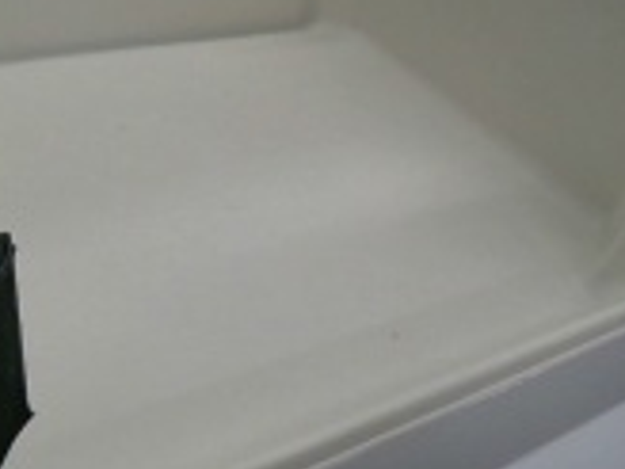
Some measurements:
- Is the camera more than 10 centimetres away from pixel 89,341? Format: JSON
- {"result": true}
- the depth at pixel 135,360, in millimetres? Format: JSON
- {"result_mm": 194}
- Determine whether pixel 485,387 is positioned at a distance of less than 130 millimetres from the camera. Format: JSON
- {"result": false}
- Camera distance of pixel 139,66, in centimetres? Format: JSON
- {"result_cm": 29.9}
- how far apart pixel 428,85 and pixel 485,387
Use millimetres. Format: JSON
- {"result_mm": 173}
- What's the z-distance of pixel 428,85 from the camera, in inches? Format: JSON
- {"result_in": 12.6}
